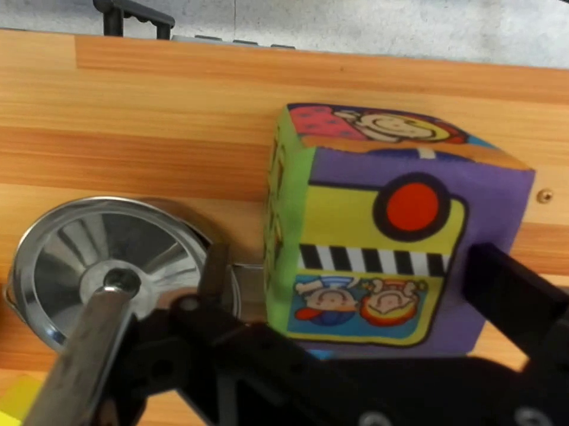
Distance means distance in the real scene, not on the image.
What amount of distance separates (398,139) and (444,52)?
27.15 inches

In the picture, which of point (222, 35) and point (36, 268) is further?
point (222, 35)

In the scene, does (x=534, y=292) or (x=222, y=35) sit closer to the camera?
(x=534, y=292)

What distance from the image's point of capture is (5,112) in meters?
0.218

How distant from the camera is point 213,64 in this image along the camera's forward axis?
20.8 cm

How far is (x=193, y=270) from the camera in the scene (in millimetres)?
209

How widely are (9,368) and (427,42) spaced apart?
2.442ft

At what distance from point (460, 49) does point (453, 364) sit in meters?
0.776

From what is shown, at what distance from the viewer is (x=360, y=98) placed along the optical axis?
0.212 meters

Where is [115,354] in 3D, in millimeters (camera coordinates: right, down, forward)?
(-36, 30, 93)

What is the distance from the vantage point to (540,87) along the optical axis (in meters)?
0.209

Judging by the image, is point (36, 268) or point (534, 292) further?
point (36, 268)

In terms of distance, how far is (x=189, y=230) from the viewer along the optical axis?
0.206 m

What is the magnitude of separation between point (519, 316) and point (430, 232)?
3.6 cm

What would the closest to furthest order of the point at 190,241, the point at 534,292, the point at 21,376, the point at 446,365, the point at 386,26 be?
the point at 446,365 → the point at 534,292 → the point at 190,241 → the point at 21,376 → the point at 386,26

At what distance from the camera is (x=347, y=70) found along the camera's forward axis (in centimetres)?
20.7

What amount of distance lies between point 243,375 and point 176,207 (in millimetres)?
155

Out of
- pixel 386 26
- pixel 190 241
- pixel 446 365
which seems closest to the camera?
pixel 446 365

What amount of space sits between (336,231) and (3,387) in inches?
10.10

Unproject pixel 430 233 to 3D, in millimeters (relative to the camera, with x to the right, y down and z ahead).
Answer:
(49, 7, 147)

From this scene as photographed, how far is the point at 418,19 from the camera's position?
73.7 centimetres

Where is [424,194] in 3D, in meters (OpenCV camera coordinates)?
(0.045, -0.006, 0.141)

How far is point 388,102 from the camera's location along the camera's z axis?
0.696 feet
